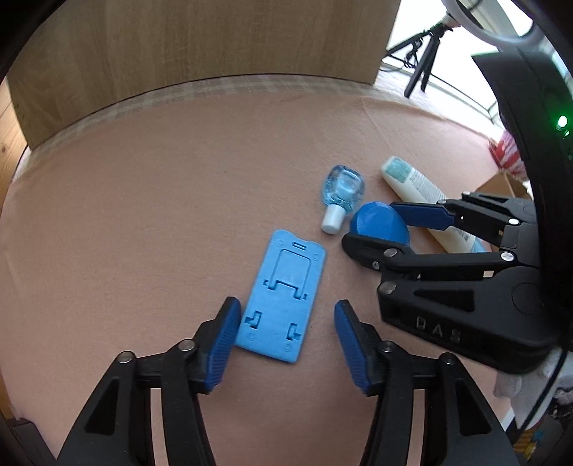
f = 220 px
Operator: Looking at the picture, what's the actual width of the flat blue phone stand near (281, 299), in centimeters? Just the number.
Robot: 4.0
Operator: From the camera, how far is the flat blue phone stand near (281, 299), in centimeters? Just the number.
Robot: 13.6
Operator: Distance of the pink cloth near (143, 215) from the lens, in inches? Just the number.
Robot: 5.4
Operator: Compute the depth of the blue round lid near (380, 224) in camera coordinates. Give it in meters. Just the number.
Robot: 0.157
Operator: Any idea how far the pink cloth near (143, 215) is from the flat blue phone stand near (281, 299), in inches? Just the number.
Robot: 4.6
